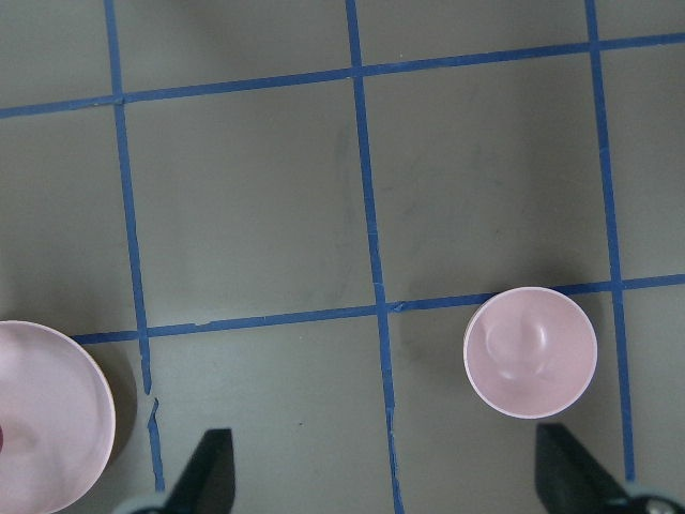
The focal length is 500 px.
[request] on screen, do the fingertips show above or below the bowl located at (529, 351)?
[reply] Below.
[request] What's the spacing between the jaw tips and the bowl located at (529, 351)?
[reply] 37.7 cm.
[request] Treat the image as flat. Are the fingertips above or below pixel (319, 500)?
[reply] Above.
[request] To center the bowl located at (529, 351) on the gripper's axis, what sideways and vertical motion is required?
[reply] Right by 16.8 cm / down by 6.9 cm.
